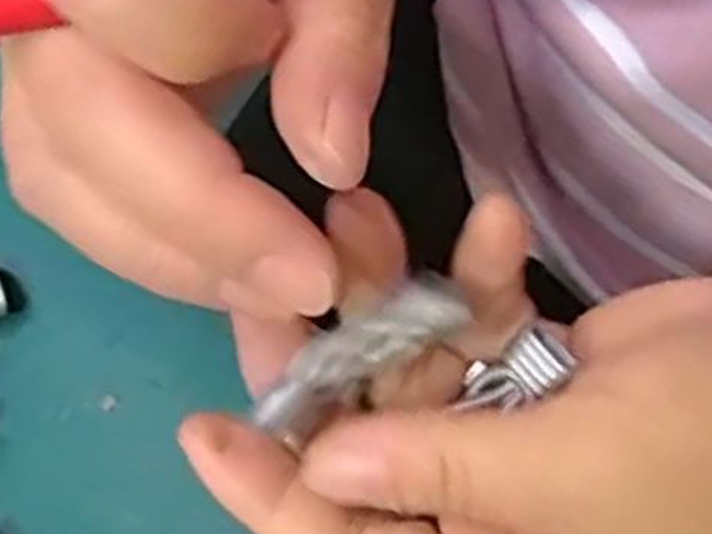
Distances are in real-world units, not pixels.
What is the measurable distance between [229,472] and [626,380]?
76 millimetres

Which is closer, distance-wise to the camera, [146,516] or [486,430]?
[486,430]

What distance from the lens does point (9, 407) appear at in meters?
0.265

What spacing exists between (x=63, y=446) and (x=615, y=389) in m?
0.137

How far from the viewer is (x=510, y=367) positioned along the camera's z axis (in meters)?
0.214

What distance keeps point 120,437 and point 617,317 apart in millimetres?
119

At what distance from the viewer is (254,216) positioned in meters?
0.176

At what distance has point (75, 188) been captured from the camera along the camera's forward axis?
0.183 meters

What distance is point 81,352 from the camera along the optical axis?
0.268m

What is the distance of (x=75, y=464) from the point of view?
0.258 m

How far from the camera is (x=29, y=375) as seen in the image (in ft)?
0.875

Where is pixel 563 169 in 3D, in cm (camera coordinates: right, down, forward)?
(6.5, -3.0, 34.2)

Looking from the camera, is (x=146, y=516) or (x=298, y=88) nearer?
(x=298, y=88)

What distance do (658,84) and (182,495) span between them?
5.85 inches

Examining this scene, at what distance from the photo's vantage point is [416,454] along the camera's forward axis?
0.191 meters

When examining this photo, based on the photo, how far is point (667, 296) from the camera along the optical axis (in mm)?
223

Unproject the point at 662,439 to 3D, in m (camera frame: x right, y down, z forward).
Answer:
(0.051, 0.029, 0.179)

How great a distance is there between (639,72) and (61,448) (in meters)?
0.164

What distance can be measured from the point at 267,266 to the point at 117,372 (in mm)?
101

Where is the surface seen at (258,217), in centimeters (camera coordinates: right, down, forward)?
(-1.5, -0.8, 17.6)
